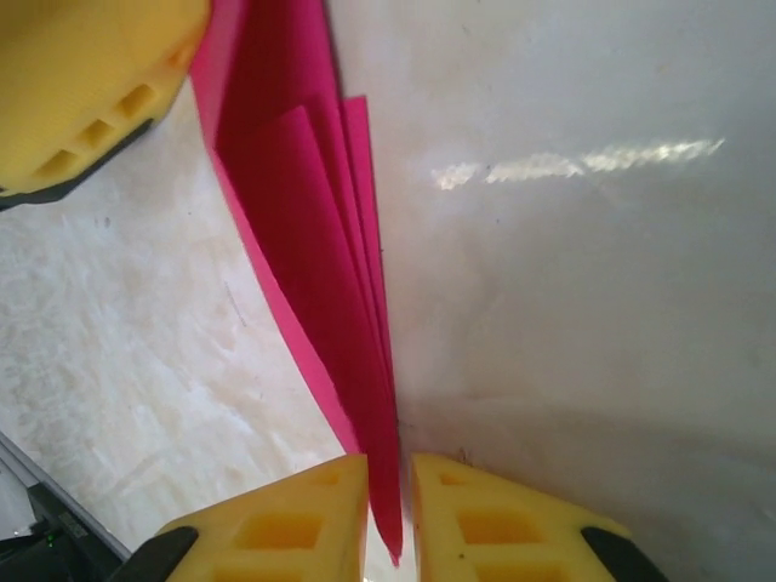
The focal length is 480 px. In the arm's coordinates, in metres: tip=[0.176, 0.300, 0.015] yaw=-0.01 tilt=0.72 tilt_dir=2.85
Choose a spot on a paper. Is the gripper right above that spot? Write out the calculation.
Paper: at (273, 112)
Where the gripper would land: (398, 471)
Error right in the picture ≈ -0.027 m
Error up in the picture ≈ 0.069 m
Picture right, in the arm's axes = (cos(yaw), sin(yaw)) = (cos(-0.01), sin(-0.01)) = (1.000, -0.010)
Picture up, in the arm's axes = (-sin(yaw), cos(yaw)) = (0.010, 1.000)
Move = error right × picture right + error up × picture up = -0.027 × (1.000, -0.010) + 0.069 × (0.010, 1.000) = (-0.026, 0.069) m
Goal = tip + move = (0.176, 0.300) + (-0.026, 0.069) = (0.150, 0.369) m
Distance to move = √((-0.026)² + 0.069²) = 0.074 m
Lined up (within 0.02 m)? 0.074 ≥ 0.02, so no
